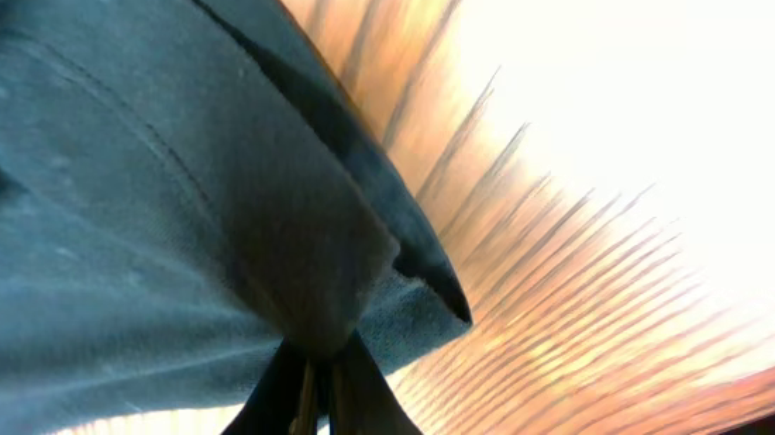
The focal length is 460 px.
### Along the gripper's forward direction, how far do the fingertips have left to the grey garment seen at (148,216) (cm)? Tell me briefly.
Estimated 1.2 centimetres.

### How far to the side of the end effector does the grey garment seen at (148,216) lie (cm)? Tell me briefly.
3.6 centimetres left.

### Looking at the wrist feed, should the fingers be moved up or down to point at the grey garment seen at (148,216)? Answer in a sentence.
The gripper should go up.

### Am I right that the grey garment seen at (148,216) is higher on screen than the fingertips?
Yes.

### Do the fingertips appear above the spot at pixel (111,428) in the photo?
Yes.

